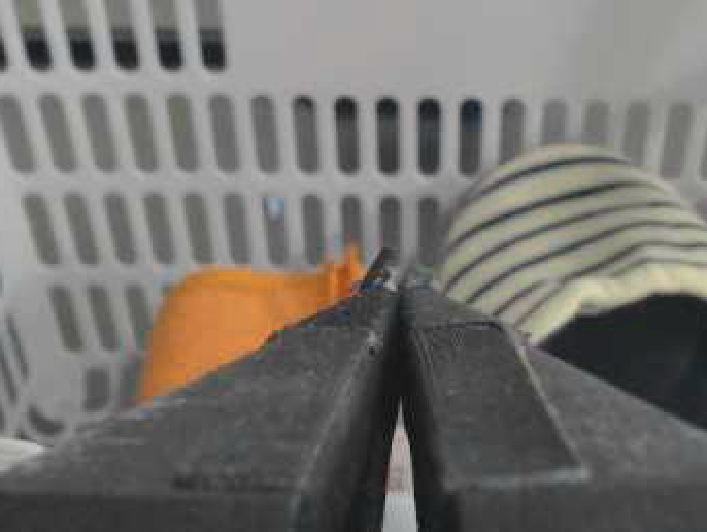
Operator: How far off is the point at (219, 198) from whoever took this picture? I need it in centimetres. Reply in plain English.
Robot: The camera depth at the point at (219, 198) is 56.7 centimeters.
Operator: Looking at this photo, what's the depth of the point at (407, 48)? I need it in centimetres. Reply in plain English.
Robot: The photo places the point at (407, 48) at a depth of 50.5 centimeters.
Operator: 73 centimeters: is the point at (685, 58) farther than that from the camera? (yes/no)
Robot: No.
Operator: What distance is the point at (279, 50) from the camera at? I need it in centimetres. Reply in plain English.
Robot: The distance between the lens and the point at (279, 50) is 50.8 centimeters.
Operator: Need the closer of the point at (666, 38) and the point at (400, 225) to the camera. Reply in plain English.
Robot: Comparing the point at (666, 38) with the point at (400, 225), the nearer to the camera is the point at (666, 38).
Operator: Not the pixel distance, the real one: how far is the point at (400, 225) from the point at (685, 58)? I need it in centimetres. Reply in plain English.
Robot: The distance of the point at (400, 225) from the point at (685, 58) is about 14.3 centimeters.
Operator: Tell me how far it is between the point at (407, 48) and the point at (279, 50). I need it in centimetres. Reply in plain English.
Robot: As the crow flies, the point at (407, 48) to the point at (279, 50) is 4.9 centimeters.
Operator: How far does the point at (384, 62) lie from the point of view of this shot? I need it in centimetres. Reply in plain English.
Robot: The point at (384, 62) appears at a camera distance of 51.0 centimeters.
